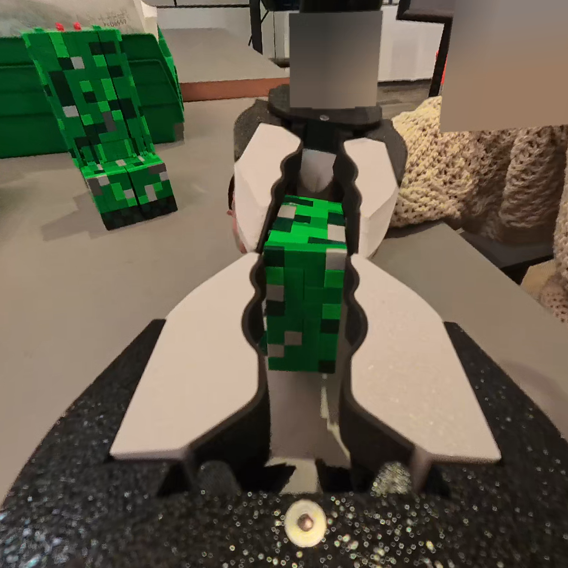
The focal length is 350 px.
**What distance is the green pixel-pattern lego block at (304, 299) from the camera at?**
Looks like 5.5 in.

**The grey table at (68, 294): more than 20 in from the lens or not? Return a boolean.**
false

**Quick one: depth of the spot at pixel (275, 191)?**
6.5 in, roughly.

